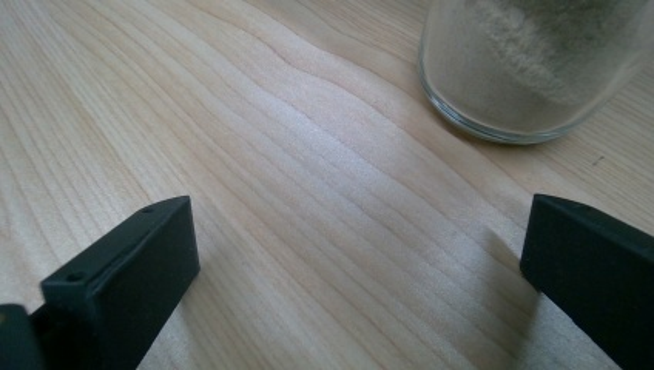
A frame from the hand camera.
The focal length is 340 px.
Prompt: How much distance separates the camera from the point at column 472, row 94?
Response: 121 mm.

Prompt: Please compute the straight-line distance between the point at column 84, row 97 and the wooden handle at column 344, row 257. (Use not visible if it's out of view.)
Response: not visible

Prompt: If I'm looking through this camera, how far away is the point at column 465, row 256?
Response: 114 mm.

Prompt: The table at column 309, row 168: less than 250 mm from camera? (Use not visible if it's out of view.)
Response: Yep.

